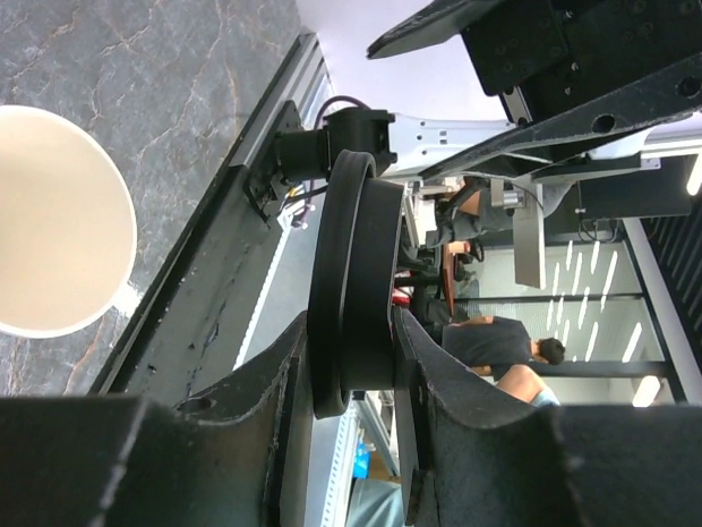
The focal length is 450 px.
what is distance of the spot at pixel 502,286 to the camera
432.2 centimeters

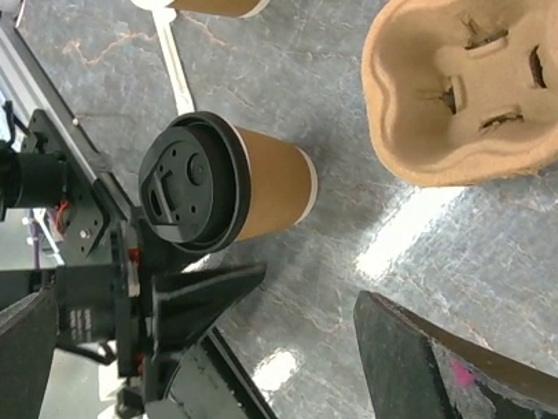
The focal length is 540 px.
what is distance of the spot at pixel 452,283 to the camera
33.2 centimeters

